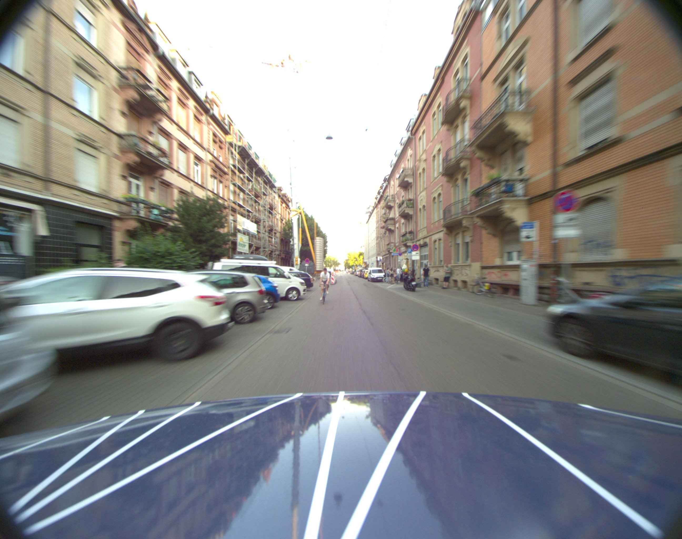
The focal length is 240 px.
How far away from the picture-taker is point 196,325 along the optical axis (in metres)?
4.19

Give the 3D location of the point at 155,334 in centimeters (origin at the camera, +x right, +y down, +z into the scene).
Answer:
(-302, 101, 388)

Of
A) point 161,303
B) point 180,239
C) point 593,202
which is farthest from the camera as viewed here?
point 180,239

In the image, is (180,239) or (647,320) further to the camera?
(180,239)

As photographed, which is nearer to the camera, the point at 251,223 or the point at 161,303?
the point at 161,303

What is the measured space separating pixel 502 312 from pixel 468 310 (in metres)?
1.09

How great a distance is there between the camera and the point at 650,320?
2.99 metres

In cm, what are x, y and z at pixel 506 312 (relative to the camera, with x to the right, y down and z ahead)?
(586, 143, 852)

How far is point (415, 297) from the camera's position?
1367 centimetres

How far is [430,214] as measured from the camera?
2086cm

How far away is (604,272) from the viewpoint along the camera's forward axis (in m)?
7.01

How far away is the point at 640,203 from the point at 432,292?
419 inches

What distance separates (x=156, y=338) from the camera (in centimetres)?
410

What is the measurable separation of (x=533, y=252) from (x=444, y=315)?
15.8 feet

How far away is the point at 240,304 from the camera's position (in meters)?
6.92

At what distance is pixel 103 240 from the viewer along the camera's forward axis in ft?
40.5

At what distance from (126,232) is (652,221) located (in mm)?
21049

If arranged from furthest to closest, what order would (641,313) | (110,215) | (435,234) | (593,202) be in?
(435,234) > (110,215) > (593,202) > (641,313)

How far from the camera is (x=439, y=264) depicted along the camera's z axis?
19.3 meters

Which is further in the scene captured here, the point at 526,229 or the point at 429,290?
the point at 429,290

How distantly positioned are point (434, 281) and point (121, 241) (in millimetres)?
21083

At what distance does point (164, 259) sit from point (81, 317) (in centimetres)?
1073

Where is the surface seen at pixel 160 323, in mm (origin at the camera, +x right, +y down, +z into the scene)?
(-2979, 833, 3934)
